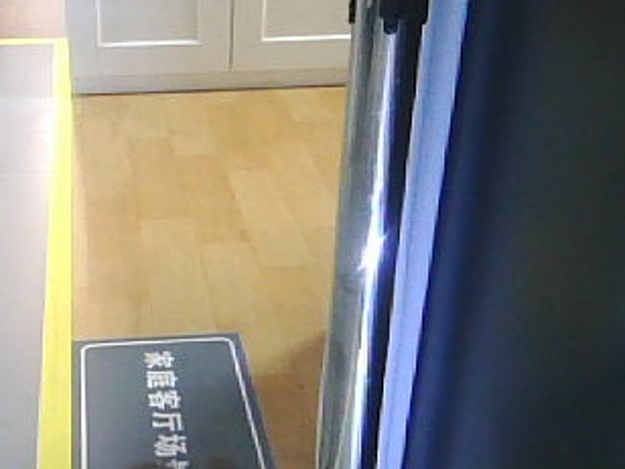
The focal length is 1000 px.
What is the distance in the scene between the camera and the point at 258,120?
2.838 m

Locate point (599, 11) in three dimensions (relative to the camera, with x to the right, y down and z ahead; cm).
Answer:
(23.0, -18.1, 87.0)

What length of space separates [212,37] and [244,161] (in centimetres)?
62.1

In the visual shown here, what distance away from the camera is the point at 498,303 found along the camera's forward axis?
109.2cm

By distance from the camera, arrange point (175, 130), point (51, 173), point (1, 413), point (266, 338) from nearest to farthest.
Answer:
point (1, 413), point (266, 338), point (51, 173), point (175, 130)

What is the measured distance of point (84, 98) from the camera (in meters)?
2.971

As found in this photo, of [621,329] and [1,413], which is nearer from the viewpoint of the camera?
[621,329]

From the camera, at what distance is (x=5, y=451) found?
1.506 meters

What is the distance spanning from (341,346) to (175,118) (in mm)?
1924

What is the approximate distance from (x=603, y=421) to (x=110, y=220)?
1.569 metres

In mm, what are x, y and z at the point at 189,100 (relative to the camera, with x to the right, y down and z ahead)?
(-367, -400, 2979)

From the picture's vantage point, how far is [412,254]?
1.243 metres

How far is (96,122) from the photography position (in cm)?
279.0

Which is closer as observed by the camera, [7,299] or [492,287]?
[492,287]

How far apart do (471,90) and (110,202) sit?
137.3 cm

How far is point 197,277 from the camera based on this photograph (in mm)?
2045

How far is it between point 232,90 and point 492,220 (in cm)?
205.3

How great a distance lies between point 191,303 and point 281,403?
14.05 inches

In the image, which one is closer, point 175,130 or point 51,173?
point 51,173

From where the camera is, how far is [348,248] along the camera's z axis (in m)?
0.963

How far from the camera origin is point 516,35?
102.7 cm

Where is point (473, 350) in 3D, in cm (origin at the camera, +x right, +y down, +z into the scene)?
(17.9, 13.1, 116.5)

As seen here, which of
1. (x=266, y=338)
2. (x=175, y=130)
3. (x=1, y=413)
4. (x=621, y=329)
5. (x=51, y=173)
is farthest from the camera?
(x=175, y=130)
